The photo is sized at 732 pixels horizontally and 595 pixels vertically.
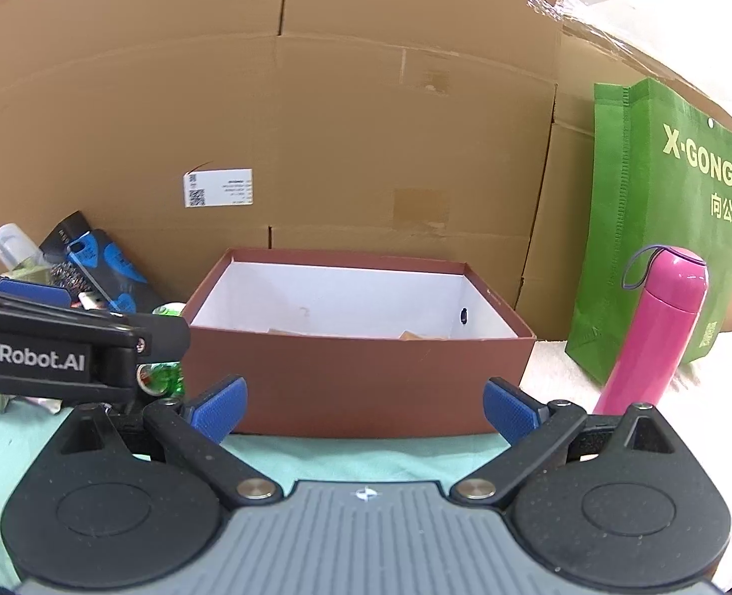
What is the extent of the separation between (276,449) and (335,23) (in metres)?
0.373

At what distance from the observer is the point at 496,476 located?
0.061 metres

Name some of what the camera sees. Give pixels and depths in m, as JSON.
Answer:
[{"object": "green bag", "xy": [667, 215], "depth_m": 0.259}]

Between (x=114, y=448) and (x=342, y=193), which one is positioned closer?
(x=114, y=448)

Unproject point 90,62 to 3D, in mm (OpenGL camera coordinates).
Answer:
(-284, 241, -247)

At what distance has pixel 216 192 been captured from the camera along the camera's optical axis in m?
0.332

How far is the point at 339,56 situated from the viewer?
29.0cm

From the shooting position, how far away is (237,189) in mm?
333

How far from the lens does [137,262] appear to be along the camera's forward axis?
1.146 feet

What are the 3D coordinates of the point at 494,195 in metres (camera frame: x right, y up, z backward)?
(0.135, 0.108, -0.367)

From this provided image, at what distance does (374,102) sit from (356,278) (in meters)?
0.176

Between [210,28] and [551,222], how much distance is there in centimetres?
41.3

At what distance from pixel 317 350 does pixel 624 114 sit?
37.6 cm

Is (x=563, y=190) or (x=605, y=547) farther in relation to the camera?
(x=563, y=190)

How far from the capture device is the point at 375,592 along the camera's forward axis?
3.7 cm

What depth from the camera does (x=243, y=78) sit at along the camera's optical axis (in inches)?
11.29

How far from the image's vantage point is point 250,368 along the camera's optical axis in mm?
256

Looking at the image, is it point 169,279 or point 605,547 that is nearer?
point 605,547
